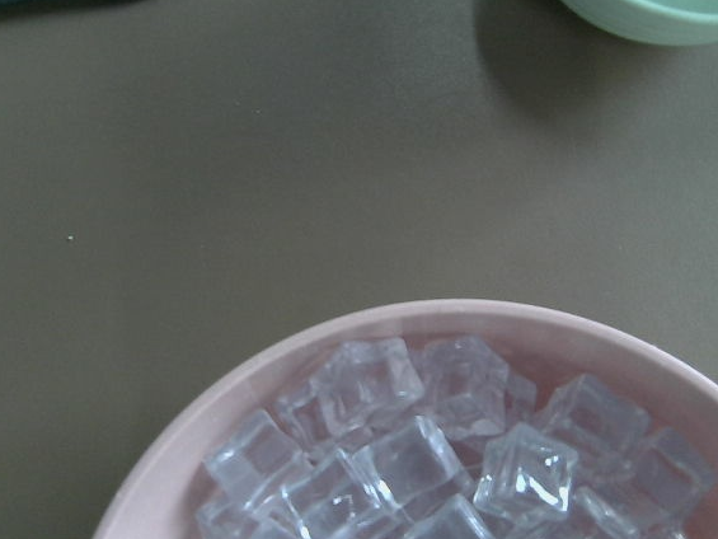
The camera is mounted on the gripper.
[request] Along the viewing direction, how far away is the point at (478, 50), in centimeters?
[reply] 25.4 cm
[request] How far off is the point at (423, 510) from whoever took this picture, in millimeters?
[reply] 181 mm
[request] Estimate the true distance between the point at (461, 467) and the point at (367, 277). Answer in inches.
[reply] 3.7 in
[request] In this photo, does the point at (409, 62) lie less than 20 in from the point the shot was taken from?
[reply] Yep
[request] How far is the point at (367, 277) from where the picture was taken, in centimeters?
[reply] 24.7 cm
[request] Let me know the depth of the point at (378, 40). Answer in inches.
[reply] 10.1 in
